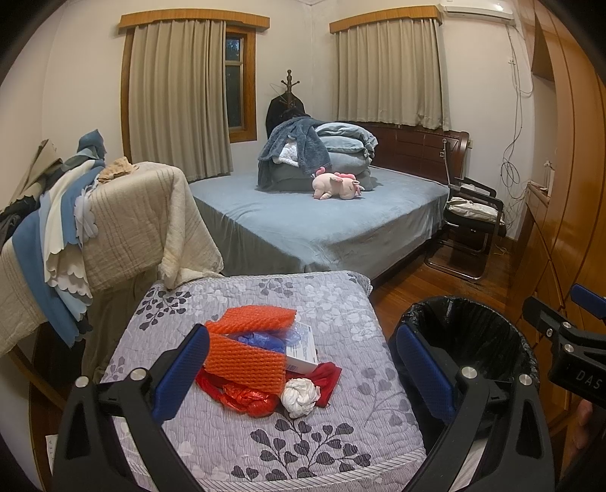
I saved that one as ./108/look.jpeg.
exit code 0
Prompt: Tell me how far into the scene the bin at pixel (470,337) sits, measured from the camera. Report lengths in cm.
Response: 44.9

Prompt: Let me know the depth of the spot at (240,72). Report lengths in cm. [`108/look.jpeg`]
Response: 214.2

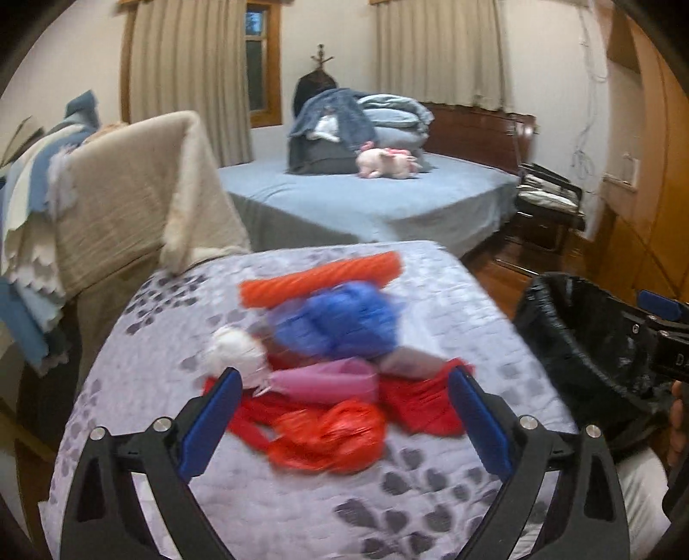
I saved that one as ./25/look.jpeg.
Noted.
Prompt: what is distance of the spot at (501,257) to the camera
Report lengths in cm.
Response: 148.0

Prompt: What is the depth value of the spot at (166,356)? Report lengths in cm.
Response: 25.8

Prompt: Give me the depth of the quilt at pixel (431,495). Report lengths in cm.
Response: 14.8

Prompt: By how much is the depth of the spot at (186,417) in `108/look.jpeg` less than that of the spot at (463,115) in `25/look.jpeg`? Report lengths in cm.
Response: 157.5

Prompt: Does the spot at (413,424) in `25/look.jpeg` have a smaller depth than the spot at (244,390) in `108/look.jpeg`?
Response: yes

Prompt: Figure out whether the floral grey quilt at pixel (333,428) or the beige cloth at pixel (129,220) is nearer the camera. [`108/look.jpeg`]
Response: floral grey quilt

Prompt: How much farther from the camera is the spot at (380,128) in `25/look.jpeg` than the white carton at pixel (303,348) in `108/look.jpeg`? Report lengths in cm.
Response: 89.4

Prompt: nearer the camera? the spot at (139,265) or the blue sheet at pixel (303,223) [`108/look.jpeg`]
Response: spot at (139,265)

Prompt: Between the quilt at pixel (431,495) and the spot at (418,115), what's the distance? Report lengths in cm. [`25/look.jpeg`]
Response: 160.0

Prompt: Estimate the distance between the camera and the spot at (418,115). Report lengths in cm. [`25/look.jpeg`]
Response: 119.7

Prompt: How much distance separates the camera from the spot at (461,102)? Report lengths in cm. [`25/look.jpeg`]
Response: 176.1

